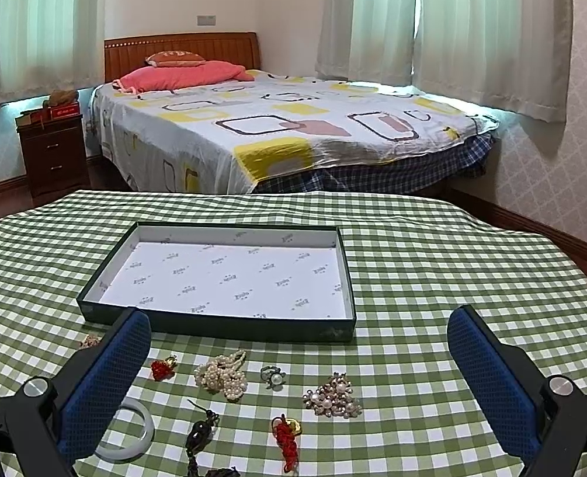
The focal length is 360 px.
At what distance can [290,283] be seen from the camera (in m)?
0.485

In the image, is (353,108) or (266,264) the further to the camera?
(353,108)

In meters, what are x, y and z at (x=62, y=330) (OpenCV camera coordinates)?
(-0.291, 0.122, 0.378)

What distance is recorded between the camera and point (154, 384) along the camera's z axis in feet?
1.079

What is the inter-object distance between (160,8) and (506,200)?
2789 millimetres

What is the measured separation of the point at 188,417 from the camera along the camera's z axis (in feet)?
0.981

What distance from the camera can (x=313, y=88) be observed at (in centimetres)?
193.2

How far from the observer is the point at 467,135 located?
1437 mm

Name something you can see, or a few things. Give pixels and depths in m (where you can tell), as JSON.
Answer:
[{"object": "red charm", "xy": [285, 441], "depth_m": 0.276}, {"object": "ring", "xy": [272, 376]}, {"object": "cord", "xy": [200, 434]}, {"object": "pearl brooch", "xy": [333, 395], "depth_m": 0.316}]

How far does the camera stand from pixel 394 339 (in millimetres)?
395

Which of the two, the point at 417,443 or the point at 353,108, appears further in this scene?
the point at 353,108

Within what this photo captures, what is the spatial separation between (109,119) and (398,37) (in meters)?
1.706

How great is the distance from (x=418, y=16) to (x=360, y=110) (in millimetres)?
912

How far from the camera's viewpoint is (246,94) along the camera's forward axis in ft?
5.513

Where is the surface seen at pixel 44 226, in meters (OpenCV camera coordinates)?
(-0.503, -0.013, 0.601)

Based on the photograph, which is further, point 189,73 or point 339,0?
point 189,73

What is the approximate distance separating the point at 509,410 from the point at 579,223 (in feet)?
6.248

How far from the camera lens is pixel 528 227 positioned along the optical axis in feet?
5.272
